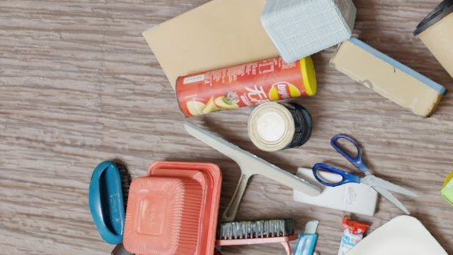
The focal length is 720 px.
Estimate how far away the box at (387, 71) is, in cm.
107.2
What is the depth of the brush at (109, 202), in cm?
121.3
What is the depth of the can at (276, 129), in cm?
111.0
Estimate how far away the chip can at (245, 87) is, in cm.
113.7
